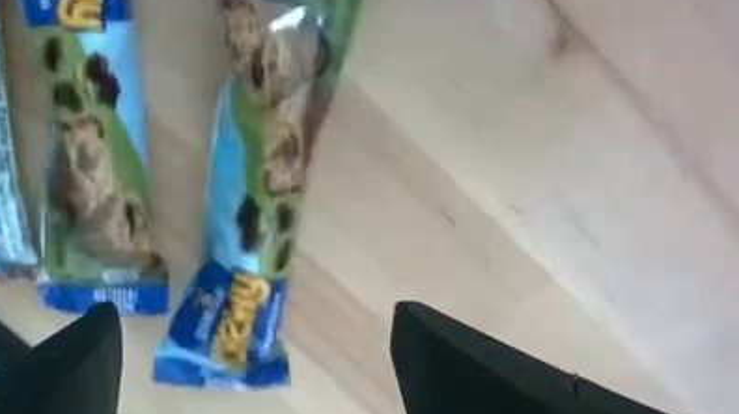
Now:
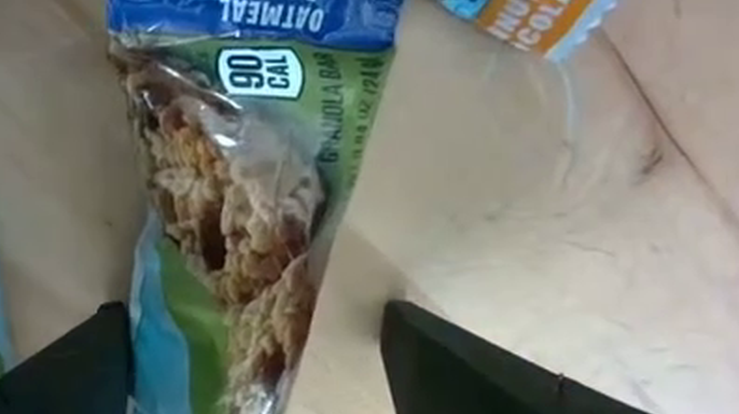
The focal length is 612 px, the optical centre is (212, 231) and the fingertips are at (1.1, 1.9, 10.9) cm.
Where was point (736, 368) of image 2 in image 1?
[644, 201]
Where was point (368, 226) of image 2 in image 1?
[371, 89]
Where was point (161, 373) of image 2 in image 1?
[228, 167]
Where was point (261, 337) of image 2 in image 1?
[284, 128]
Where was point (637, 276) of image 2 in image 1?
[561, 127]
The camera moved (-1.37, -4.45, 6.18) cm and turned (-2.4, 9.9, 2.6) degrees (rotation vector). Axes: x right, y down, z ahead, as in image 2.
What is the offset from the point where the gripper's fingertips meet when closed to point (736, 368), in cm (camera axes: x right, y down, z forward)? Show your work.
In image 1: (644, 201)
Lens distortion: small
Corrected for the turn = (644, 201) rotated by (2.4, -9.9, -2.6) degrees = (501, 164)
Parallax in x = 501 - 736 = -235 px
Pixels from centre = 501 - 212 = 289 px
Depth = (focal length * move right - pixels from centre * move ahead) / parallax = (612 * (-1.37) - 289 * 6.18) / (-235) = (-838.44 - 1786.02) / (-235) = -2624.46 / (-235) = 11.2 cm
Right of the camera = (x - centre x) * depth / focal length = (736 - 212) * 11.2 / 612 = 9.6 cm
Down from the camera = (y - centre y) * depth / focal length = (368 - 231) * 11.2 / 612 = 2.5 cm
From the fingertips = (right, down, depth) - fingertips = (9.6, 2.5, 11.2) - (1.1, 1.9, 10.9) = (8.5, 0.6, 0.3) cm
Would closing now pinch that exact spot? no
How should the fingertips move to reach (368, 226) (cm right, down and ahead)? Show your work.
In image 1: (371, 89)
Lens distortion: small
Corrected for the turn = (371, 89) rotated by (2.4, -9.9, -2.6) degrees = (256, 61)
Parallax in y = 61 - 226 = -165 px
Pixels from centre = 61 - 231 = -170 px
Depth = (focal length * move down - pixels from centre * move ahead) / parallax = (612 * (-4.45) - (-170) * 6.18) / (-165) = (-2723.4 - (-1050.6)) / (-165) = -1672.8 / (-165) = 10.1 cm
Right of the camera = (x - centre x) * depth / focal length = (368 - 212) * 10.1 / 612 = 2.6 cm
Down from the camera = (y - centre y) * depth / focal length = (226 - 231) * 10.1 / 612 = -0.1 cm
From the fingertips = (right, down, depth) - fingertips = (2.6, -0.1, 10.1) - (1.1, 1.9, 10.9) = (1.5, -2.0, -0.8) cm
Would closing now pinch that exact spot? no
